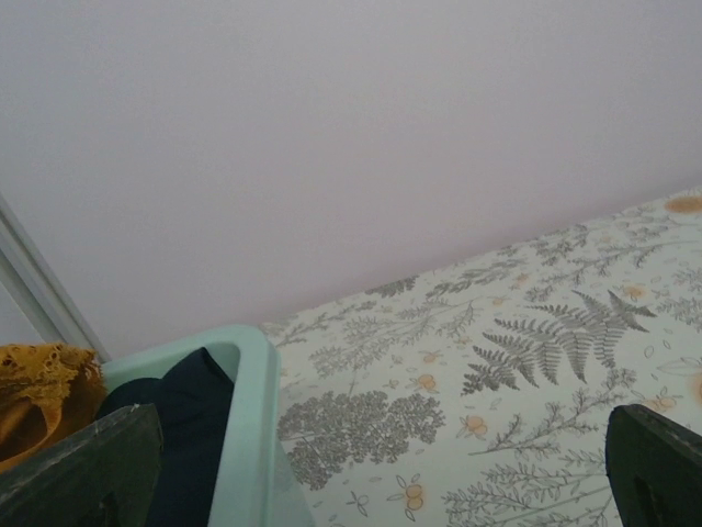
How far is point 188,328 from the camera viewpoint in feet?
1.756

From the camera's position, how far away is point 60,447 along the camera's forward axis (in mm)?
75

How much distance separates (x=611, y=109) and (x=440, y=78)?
0.578 ft

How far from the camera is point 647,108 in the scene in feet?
1.488

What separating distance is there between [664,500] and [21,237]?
553 millimetres

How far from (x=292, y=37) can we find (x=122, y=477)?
0.402 m

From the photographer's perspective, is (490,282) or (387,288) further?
(387,288)

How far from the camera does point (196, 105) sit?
17.08 inches

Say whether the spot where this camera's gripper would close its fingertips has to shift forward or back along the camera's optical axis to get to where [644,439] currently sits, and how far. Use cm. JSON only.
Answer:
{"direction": "back", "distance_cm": 1.7}

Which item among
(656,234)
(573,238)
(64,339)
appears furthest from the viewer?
(64,339)

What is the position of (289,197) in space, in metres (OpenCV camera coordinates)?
(-0.061, -0.066, 0.476)

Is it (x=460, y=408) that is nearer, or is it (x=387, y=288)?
(x=460, y=408)

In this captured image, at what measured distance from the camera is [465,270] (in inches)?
18.96

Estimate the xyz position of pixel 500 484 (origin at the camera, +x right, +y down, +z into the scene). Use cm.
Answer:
(8.4, 12.4, 26.2)

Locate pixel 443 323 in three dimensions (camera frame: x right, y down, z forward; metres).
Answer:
(0.082, 0.052, 0.415)

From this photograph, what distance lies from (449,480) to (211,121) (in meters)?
0.358

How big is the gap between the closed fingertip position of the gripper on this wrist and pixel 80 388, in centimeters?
14.2

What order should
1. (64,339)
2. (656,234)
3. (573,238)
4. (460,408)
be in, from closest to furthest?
1. (460,408)
2. (656,234)
3. (573,238)
4. (64,339)

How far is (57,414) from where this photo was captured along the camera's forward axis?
17.3 cm

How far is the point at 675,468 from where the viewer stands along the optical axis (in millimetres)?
70

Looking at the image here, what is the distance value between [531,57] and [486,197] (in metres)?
0.137

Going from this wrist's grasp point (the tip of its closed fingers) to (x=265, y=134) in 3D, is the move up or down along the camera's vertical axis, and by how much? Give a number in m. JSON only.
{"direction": "up", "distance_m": 0.155}

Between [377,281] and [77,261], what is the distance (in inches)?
12.26

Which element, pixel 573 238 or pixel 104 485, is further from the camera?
pixel 573 238

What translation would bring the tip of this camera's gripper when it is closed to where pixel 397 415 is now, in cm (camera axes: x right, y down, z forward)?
(2.7, 7.3, 24.0)

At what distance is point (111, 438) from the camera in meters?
0.082

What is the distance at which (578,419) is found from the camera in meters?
0.281
